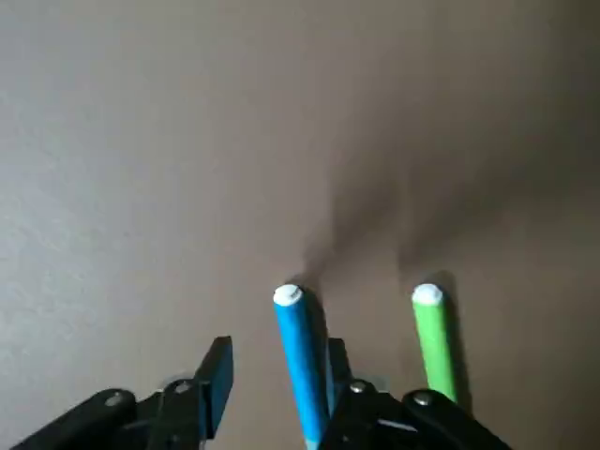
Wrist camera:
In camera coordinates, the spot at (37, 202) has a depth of 6.9 inches.
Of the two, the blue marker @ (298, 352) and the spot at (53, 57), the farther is the blue marker @ (298, 352).
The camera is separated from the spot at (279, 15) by 6.0 inches.
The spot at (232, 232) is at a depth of 7.2 inches.
